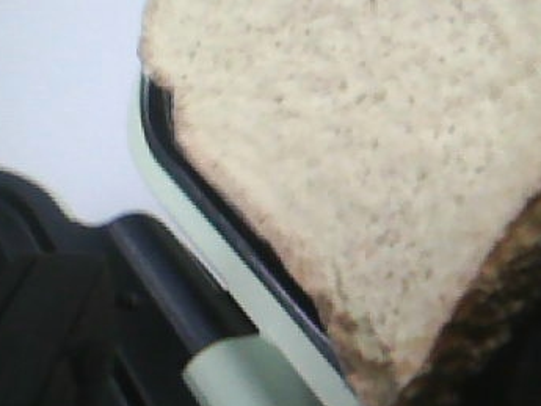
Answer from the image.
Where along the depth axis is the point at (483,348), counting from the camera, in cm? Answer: approximately 12.9 cm
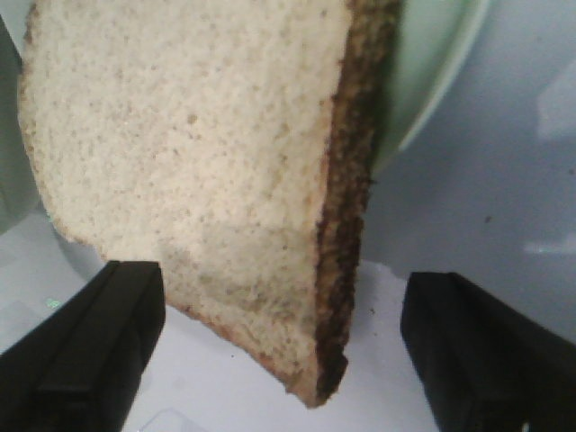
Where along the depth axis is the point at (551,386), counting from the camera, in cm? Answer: approximately 6.8 cm
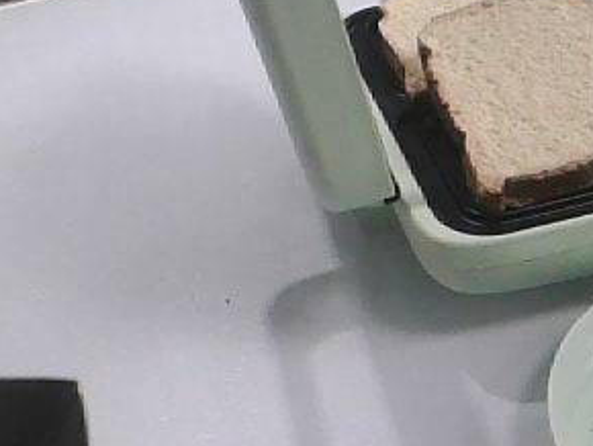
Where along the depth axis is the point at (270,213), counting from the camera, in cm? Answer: approximately 56.1 cm
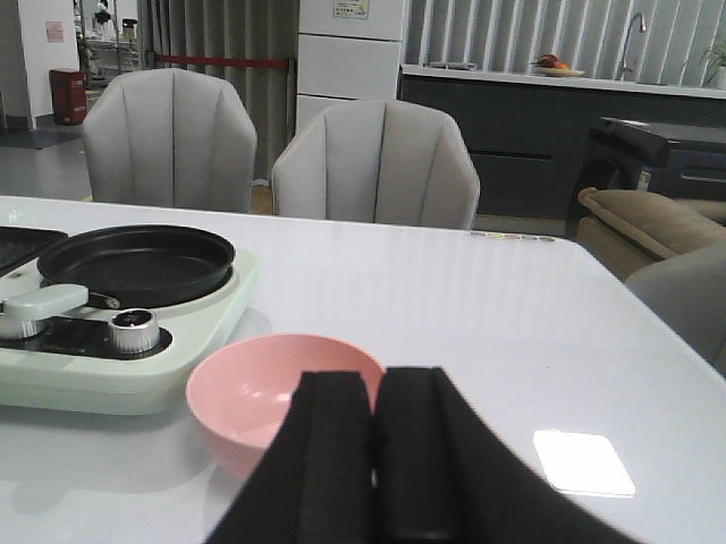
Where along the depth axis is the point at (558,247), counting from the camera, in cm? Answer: approximately 87.4 cm
